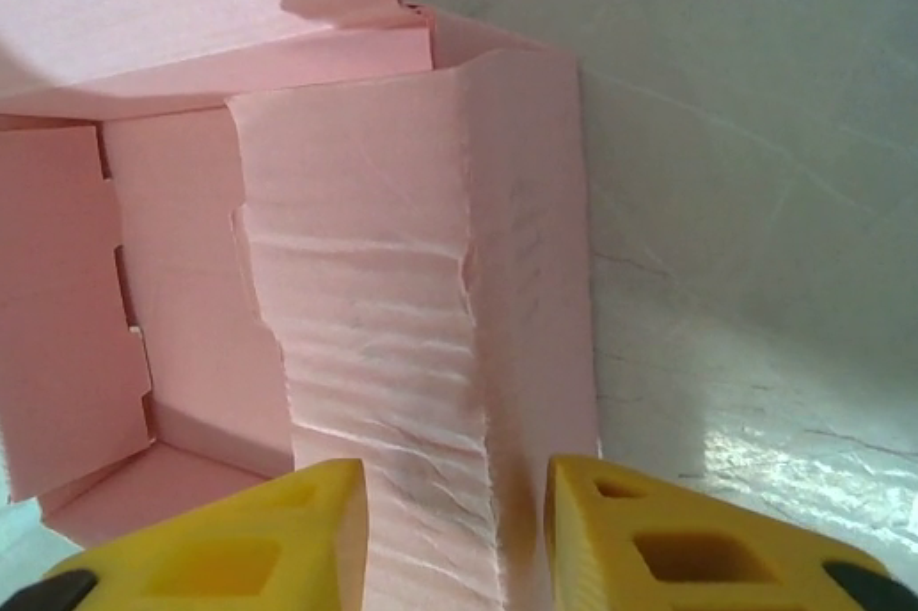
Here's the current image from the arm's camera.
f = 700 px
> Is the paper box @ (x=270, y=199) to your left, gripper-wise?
yes
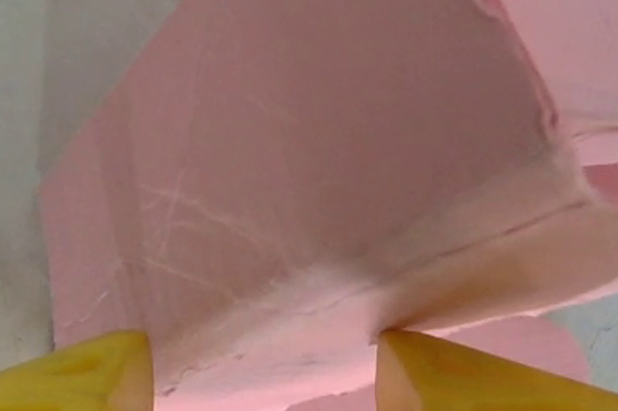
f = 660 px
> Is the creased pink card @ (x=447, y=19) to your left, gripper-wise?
no
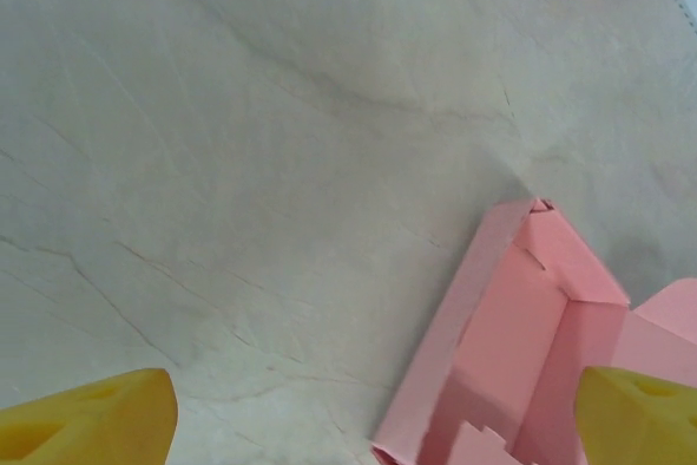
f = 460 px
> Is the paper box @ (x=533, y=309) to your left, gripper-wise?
no
